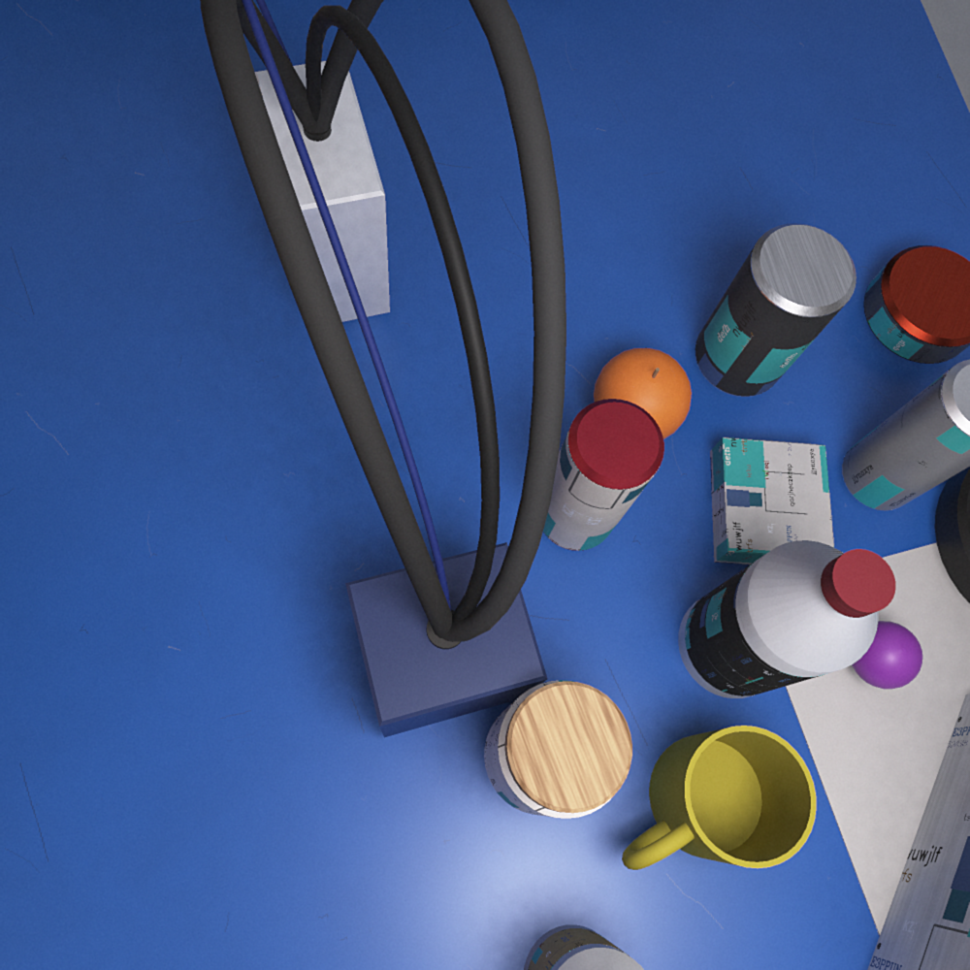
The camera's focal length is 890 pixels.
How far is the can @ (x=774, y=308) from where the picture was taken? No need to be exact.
538 mm, roughly.

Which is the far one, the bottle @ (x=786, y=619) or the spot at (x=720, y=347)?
The farther one is the spot at (x=720, y=347).

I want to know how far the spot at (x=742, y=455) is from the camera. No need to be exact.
Somewhere near 599 mm.

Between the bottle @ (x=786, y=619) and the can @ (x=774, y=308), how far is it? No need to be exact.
Around 200 mm, point to point.

